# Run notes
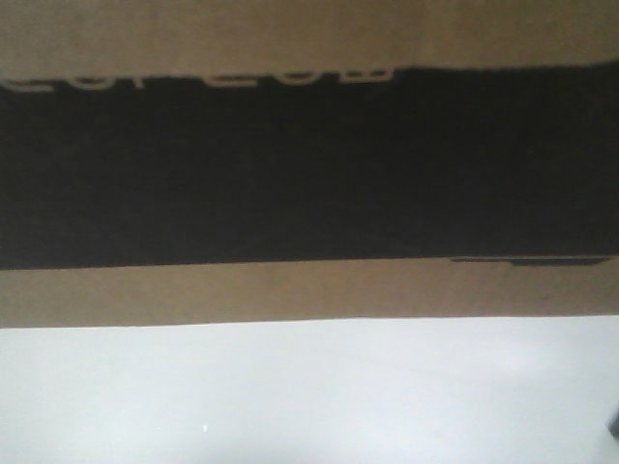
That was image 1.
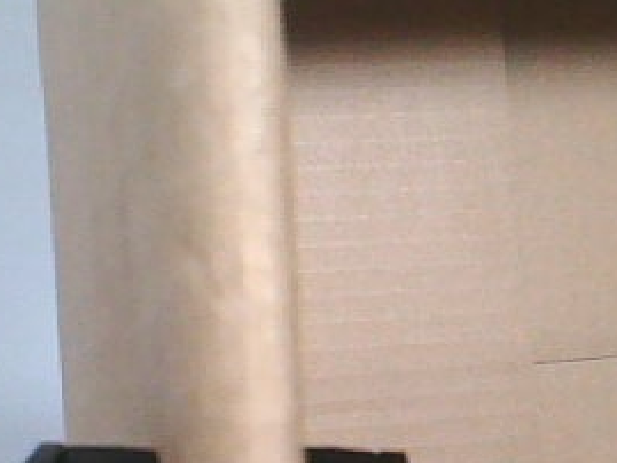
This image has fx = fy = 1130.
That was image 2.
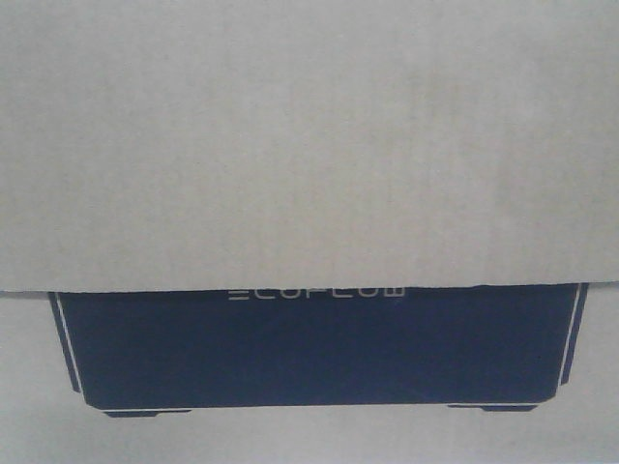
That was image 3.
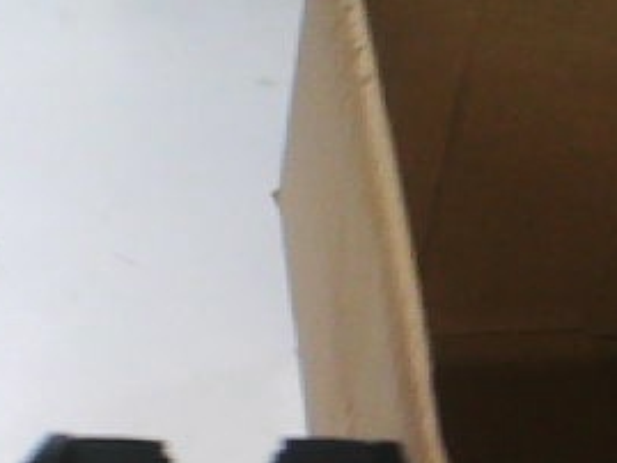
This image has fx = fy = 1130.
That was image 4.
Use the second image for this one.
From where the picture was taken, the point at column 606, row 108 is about 36 centimeters away.
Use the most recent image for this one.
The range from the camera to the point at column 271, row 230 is 60 centimeters.
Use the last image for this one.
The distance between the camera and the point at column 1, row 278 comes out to 57 centimeters.
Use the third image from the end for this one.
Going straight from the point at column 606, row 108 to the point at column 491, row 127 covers 4 centimeters.
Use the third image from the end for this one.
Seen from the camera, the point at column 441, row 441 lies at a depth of 32 centimeters.
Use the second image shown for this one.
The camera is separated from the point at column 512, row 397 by 34 centimeters.
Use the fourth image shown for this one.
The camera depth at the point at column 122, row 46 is 69 centimeters.
